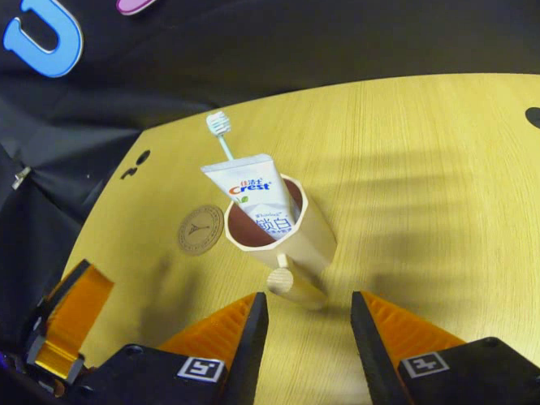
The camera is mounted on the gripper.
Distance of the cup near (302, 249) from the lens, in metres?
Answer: 0.212 m, roughly.
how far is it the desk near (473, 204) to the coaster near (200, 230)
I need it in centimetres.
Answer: They're about 37.1 cm apart.
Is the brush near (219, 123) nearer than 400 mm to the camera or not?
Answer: Yes.
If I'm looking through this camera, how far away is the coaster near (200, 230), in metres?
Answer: Maybe 0.395 m.
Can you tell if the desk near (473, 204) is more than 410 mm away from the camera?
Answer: No.
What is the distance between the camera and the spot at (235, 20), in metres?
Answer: I'd estimate 0.303 m.
